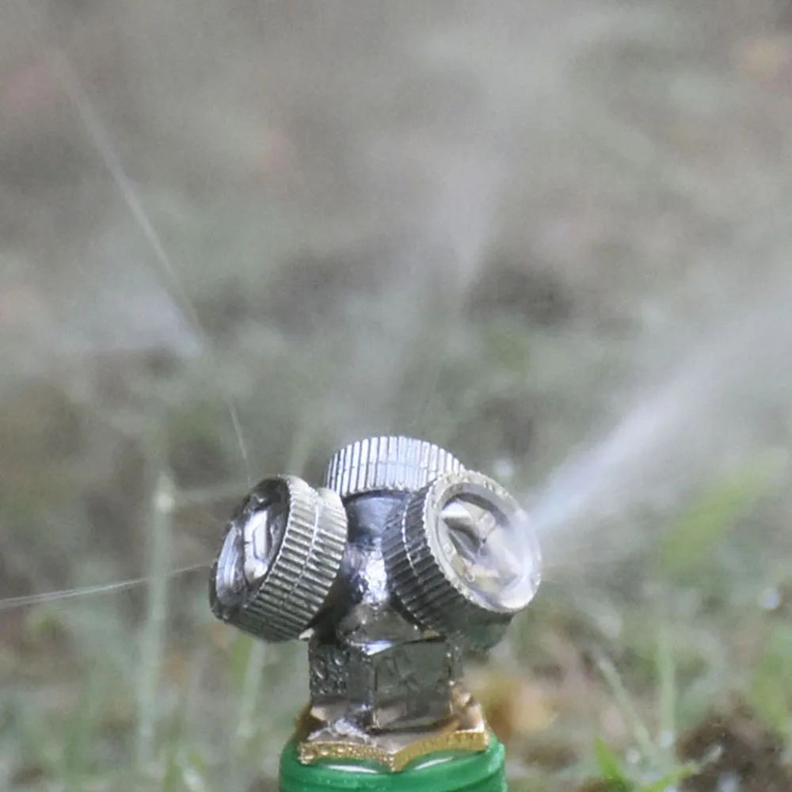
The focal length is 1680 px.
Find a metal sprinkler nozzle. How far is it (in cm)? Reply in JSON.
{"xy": [381, 593], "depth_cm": 22.0}
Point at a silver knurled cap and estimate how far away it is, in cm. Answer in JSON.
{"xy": [441, 576], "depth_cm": 21.2}
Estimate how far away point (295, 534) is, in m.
0.214
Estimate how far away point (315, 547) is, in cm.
21.5
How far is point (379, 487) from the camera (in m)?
0.229
